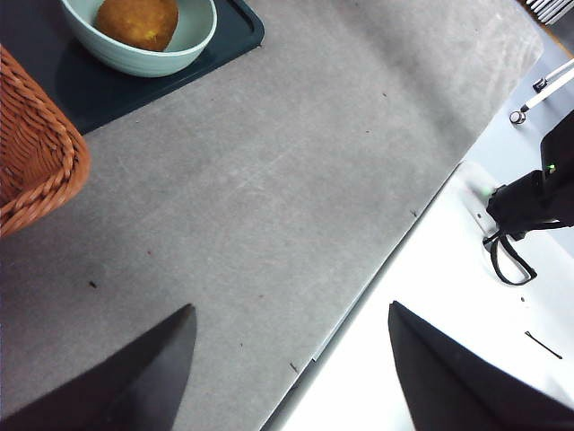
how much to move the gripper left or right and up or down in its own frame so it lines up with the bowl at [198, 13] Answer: left by 3.3 in, then up by 4.4 in
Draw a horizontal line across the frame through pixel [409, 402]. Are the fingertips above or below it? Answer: above
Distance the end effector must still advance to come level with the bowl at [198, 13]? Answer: 11.6 in
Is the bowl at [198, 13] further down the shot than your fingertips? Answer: no
